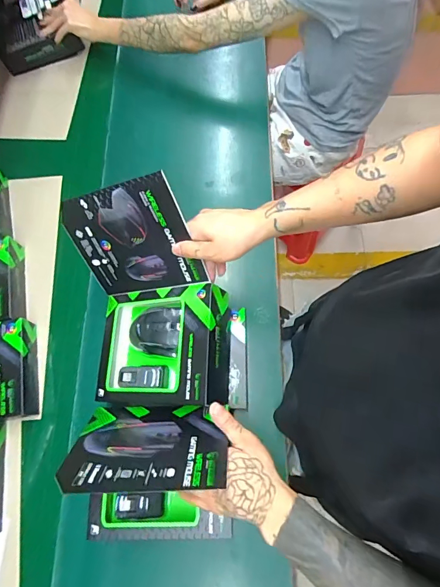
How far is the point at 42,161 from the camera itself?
2.569 ft

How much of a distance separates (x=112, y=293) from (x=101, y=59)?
1.923ft

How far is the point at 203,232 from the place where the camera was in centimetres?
45.2

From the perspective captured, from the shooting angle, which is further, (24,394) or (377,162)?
(24,394)

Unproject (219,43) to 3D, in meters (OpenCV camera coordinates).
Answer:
(-0.001, -0.484, 0.716)

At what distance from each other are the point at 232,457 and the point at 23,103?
2.920ft

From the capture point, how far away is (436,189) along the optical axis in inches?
15.48

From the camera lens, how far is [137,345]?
0.56 m

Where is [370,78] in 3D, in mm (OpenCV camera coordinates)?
(325, -465, 798)

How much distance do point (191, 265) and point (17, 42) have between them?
71.7 cm

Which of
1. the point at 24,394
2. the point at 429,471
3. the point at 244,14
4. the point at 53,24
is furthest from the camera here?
the point at 53,24

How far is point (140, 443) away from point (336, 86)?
0.82m

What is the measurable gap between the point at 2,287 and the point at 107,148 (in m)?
0.35

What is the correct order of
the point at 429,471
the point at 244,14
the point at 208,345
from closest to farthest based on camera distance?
the point at 429,471
the point at 208,345
the point at 244,14

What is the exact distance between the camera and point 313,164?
99.4cm

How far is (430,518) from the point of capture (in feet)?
0.83

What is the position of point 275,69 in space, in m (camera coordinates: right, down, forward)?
(0.162, -0.651, 1.073)

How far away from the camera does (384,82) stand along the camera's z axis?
812 millimetres

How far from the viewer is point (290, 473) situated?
61.1 centimetres

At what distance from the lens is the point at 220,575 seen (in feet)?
1.83

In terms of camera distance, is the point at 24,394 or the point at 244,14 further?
the point at 244,14

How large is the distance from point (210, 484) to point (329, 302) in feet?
0.82

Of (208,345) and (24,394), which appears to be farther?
(24,394)
